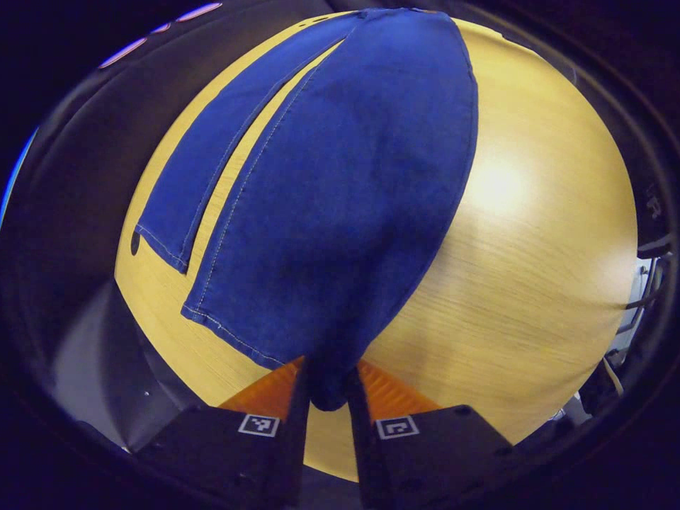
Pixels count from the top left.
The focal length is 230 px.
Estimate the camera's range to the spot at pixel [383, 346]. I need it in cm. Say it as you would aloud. Sixteen centimetres.
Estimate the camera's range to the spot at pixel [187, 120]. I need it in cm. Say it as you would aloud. Thirty-two centimetres.
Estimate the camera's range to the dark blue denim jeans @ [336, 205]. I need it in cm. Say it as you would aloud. Eighteen centimetres.
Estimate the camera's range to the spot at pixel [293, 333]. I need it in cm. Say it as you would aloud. Eighteen centimetres.
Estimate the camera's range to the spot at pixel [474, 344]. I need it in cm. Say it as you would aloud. Fourteen centimetres.
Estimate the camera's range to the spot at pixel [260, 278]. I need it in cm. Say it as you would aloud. Nineteen centimetres.
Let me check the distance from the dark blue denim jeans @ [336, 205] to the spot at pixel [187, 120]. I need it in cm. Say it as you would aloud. Forty-five centimetres.
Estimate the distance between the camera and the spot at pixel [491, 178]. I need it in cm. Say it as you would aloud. Fourteen centimetres.
